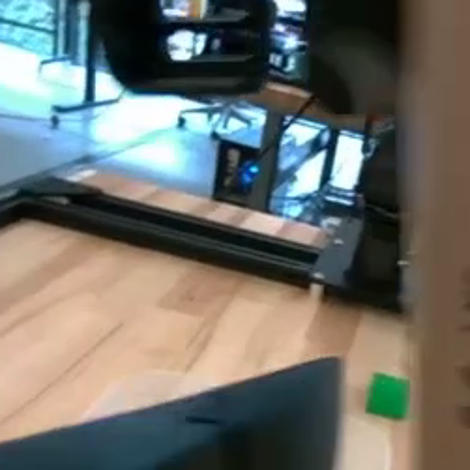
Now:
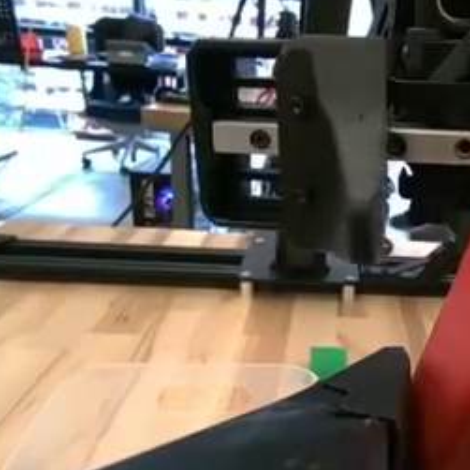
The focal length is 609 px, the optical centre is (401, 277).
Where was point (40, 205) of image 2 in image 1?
[131, 153]
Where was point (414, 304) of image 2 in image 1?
out of view
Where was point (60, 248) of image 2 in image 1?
[141, 210]
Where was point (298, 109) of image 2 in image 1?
moved
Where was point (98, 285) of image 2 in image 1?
[171, 256]
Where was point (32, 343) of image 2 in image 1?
[96, 305]
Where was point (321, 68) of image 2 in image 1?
moved
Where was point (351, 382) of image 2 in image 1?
on the gripper
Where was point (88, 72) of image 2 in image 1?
[201, 35]
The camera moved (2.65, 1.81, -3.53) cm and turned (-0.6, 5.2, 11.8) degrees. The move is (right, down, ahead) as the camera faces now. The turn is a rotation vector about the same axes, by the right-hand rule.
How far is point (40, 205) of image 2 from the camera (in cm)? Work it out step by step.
Same point in image 1: (131, 153)
Lens distortion: small
Without the rotation = (131, 153) rotated by (0.6, -5.2, -11.8) degrees = (40, 207)
Shift in y = 207 − 205 = 2 px, too small to triangulate
Estimated depth ≈ 324.3 cm
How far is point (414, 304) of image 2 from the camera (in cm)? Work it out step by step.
Same point in image 1: out of view, so can't triangulate
Estimated depth ≈ 65.6 cm
